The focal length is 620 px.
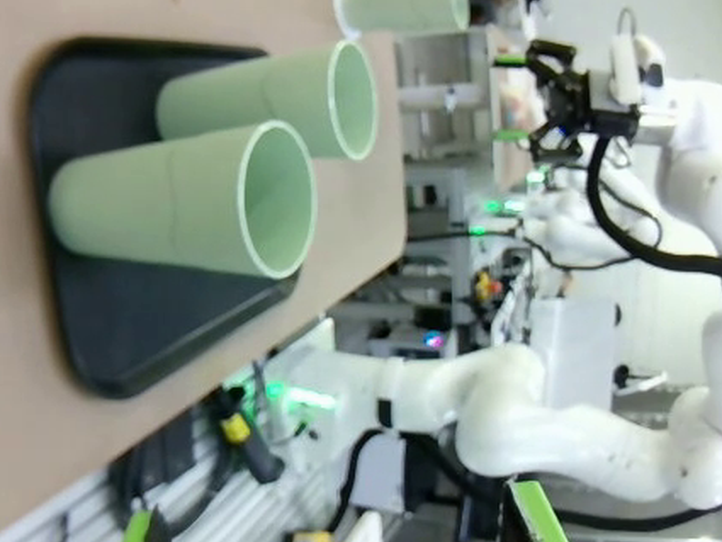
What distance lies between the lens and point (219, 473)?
0.815m

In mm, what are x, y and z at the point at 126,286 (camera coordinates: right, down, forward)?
(-175, 11, 440)

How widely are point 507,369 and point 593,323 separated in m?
1.765

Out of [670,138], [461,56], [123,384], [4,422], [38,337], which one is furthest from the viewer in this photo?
[461,56]

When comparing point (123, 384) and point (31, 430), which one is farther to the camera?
point (123, 384)

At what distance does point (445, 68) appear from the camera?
157.81 inches

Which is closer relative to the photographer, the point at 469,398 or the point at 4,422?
the point at 4,422

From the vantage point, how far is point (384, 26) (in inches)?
30.99

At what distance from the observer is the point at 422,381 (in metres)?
0.906

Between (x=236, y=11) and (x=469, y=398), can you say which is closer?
(x=236, y=11)

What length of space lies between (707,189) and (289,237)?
0.527 meters

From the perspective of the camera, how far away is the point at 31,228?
0.357m

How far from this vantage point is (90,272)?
40.7 centimetres

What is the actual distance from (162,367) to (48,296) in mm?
127

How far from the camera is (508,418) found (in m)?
0.794

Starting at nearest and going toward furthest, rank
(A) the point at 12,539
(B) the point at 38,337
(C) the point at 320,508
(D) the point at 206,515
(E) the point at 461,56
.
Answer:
(B) the point at 38,337 < (A) the point at 12,539 < (D) the point at 206,515 < (C) the point at 320,508 < (E) the point at 461,56

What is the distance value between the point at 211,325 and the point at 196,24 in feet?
0.890

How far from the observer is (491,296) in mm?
2492

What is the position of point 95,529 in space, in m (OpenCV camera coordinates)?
(-0.287, 0.286, 0.597)

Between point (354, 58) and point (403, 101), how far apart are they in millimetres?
1642

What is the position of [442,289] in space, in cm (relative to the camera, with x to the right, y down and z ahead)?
(35.7, 8.0, 268.5)

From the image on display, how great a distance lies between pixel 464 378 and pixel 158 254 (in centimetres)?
63.1

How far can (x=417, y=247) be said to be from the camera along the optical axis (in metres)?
2.486
